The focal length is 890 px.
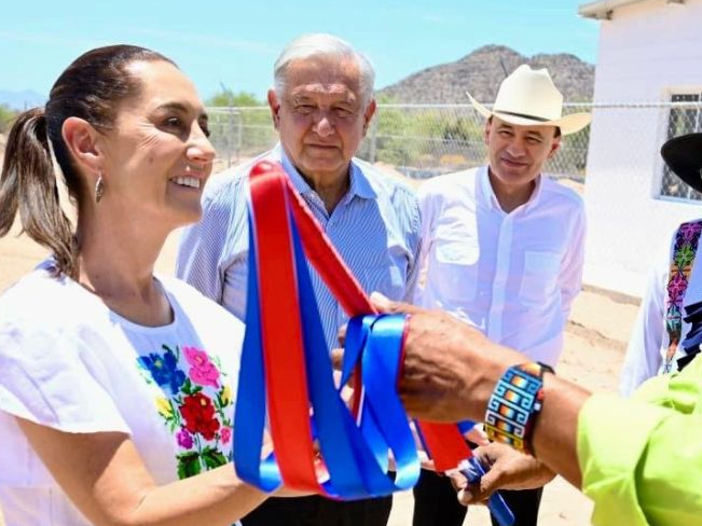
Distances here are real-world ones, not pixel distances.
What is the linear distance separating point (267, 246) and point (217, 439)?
2.71 feet

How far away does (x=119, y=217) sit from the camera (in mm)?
2366

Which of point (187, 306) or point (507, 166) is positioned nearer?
point (187, 306)

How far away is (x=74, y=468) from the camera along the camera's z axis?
1965 mm

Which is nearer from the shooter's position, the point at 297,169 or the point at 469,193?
the point at 297,169

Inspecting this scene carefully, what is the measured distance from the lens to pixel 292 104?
143 inches

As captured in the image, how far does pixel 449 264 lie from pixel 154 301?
2.16m

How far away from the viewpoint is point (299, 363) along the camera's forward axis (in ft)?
5.20

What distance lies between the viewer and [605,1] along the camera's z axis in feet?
45.4

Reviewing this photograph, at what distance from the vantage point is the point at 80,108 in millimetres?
2347

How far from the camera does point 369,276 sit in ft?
12.0

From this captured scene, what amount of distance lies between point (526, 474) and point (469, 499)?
15cm

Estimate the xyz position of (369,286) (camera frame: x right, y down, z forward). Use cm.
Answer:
(8, 9, 364)

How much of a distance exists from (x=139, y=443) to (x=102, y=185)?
2.21 feet

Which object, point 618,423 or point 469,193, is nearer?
point 618,423

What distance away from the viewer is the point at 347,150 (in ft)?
12.0

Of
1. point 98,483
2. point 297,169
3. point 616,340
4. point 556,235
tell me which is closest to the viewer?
point 98,483

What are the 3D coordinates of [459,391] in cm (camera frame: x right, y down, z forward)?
(17, 20, 139)

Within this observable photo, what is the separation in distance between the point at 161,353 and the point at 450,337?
3.38 feet

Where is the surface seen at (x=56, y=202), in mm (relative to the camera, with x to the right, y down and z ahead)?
(-738, -156, 2367)

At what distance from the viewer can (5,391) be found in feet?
6.53

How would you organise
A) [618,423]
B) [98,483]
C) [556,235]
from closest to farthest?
1. [618,423]
2. [98,483]
3. [556,235]

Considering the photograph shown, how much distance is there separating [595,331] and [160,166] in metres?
8.31
